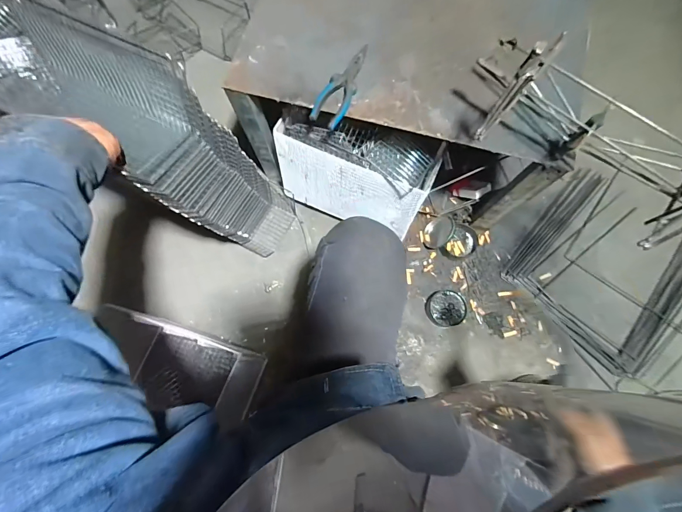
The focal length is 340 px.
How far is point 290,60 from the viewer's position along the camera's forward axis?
2.083 ft

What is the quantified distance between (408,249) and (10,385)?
856 millimetres

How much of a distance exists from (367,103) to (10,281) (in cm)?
56.7

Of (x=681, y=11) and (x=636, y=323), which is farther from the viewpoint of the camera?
(x=681, y=11)

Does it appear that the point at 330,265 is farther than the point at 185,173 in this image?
No

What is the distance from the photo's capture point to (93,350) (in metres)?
0.24

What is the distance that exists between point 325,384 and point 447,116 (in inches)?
20.58

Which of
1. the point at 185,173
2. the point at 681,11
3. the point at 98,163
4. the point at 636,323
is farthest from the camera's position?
the point at 681,11

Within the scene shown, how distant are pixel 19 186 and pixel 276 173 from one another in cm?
67.3

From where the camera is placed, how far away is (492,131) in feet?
1.96

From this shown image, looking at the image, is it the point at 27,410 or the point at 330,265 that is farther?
the point at 330,265

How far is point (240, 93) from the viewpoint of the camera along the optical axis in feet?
2.10

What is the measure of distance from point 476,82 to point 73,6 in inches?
53.31

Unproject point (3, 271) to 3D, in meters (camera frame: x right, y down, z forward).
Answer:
(-0.224, 0.010, 0.223)

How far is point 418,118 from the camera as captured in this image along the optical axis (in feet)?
2.02

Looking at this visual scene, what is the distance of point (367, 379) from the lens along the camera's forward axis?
0.31 meters

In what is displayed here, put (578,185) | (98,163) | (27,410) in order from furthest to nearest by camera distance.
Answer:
(578,185), (98,163), (27,410)

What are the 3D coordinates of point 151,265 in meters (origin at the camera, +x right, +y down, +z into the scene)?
(-0.522, 0.027, 0.925)

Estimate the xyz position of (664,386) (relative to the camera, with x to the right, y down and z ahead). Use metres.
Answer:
(0.805, 0.324, 0.832)

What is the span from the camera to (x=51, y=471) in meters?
0.15

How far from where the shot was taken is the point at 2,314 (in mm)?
203

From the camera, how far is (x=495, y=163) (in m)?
1.01

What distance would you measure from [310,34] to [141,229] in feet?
2.20
